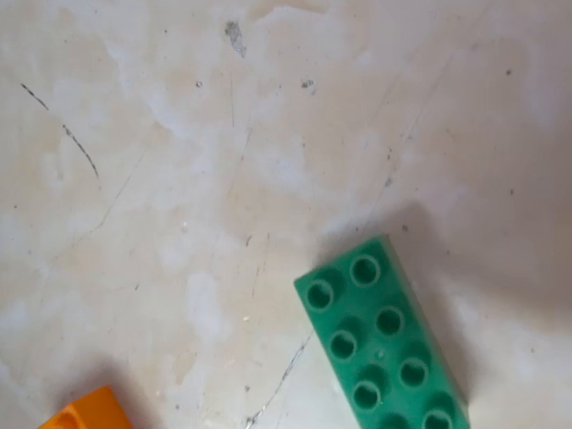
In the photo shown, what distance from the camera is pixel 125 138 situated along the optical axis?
19.7 centimetres

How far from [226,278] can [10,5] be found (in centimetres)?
13.8

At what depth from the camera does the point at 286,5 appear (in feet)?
0.581

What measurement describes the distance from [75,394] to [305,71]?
0.152 meters

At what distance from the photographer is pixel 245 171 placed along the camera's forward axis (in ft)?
0.592

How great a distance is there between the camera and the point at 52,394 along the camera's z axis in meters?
0.205

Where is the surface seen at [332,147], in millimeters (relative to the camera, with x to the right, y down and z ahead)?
(18, -22, 170)

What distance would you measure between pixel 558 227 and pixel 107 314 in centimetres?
17.4

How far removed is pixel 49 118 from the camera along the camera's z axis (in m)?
0.208

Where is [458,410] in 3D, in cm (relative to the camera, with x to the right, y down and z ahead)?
(5.4, 5.7, 13.5)

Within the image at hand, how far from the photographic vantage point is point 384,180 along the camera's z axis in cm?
16.4

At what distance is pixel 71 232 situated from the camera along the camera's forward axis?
0.204 meters

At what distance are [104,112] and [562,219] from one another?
17.6 centimetres

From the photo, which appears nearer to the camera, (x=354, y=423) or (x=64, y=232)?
(x=354, y=423)

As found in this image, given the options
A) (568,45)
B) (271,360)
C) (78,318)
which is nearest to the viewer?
(568,45)

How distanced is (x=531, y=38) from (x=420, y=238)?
73 mm

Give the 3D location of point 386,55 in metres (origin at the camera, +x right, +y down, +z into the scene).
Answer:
(0.036, -0.052, 0.165)

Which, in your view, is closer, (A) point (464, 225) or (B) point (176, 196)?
(A) point (464, 225)

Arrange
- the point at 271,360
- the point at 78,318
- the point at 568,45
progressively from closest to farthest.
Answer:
1. the point at 568,45
2. the point at 271,360
3. the point at 78,318

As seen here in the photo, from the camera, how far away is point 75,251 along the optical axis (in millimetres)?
203

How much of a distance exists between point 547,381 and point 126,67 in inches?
7.49

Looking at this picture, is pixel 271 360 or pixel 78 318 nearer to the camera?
pixel 271 360

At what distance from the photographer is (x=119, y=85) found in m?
0.198
